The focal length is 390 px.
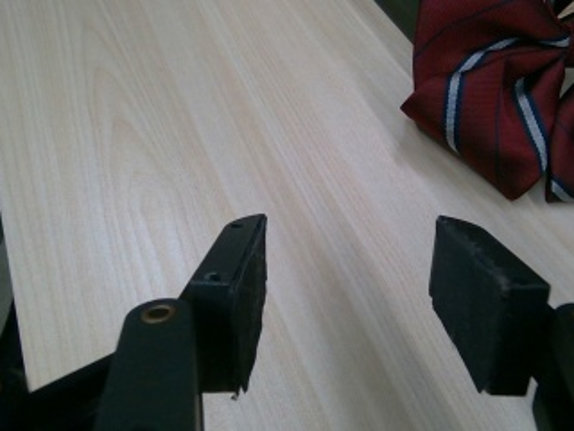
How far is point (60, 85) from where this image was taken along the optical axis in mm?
233

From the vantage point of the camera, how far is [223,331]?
0.247 ft

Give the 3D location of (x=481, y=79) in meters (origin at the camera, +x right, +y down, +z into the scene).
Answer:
(0.077, -0.054, 0.150)

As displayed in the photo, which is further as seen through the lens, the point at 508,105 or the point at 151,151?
the point at 151,151

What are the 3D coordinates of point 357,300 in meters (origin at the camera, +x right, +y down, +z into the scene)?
(0.029, 0.035, 0.159)

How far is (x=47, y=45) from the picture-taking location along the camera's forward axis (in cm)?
24.9

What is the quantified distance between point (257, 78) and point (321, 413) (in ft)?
0.54

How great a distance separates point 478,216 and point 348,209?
5.6 cm

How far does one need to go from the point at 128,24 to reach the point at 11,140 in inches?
3.78

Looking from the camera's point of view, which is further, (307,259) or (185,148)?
(185,148)

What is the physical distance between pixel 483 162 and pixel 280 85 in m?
0.11

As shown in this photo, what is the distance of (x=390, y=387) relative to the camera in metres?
0.14

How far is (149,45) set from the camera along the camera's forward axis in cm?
23.5

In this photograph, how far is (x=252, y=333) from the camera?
0.291 feet

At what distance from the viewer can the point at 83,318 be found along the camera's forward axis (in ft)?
0.57

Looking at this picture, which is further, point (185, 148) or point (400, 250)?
point (185, 148)

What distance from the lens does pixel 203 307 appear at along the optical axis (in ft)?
0.24

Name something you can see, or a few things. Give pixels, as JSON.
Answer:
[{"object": "red striped bow tie", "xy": [560, 115]}]
